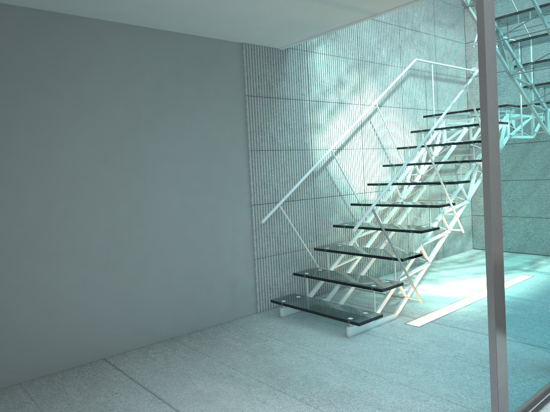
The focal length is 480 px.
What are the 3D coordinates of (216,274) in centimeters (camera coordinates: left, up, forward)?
(41, -59, 333)

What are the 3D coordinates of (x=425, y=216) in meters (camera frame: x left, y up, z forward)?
(-1.58, -0.28, 5.01)

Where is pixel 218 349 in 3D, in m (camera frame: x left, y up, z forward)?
(0.34, -0.96, 2.86)

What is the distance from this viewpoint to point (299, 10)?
284 centimetres

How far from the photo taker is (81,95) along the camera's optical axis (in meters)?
2.74

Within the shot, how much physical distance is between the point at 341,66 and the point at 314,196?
3.89 feet

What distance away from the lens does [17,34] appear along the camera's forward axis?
2527mm

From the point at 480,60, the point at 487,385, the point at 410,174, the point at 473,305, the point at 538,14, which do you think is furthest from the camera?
the point at 410,174

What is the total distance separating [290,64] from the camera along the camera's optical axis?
3.78 metres

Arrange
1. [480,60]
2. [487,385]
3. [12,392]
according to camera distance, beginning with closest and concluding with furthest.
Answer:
[480,60]
[487,385]
[12,392]

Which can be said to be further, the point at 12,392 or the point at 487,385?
the point at 12,392

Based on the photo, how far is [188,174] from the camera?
3190 millimetres

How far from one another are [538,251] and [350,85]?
2544 mm

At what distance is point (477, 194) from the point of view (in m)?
5.57

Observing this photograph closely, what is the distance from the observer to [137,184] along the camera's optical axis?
295 centimetres

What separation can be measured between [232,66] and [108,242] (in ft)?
4.93

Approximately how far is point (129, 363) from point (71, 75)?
167cm

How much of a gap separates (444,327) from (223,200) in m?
1.69

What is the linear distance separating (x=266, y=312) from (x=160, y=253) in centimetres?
98

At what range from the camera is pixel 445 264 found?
488cm

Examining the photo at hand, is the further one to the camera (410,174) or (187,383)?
(410,174)

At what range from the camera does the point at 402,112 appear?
475cm
